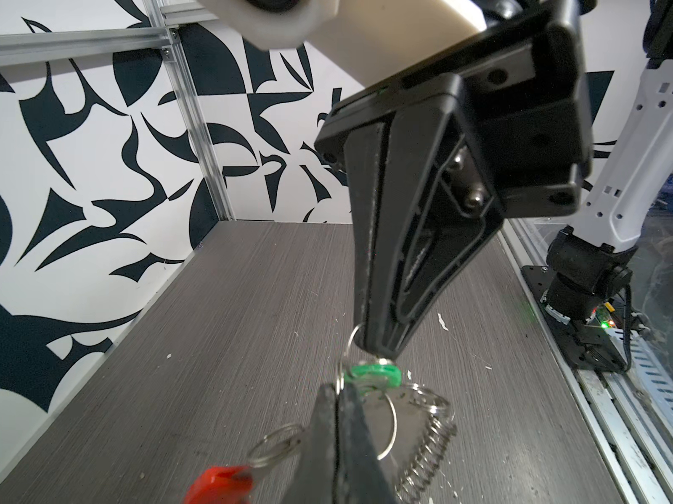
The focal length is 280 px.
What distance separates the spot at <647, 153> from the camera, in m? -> 0.308 m
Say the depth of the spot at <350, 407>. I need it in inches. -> 3.1 in
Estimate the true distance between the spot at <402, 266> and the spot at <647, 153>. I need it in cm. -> 40.0 cm
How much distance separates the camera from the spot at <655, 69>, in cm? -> 28.7 cm
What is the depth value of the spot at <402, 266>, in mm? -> 96 mm
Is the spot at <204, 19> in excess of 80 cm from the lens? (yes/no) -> no
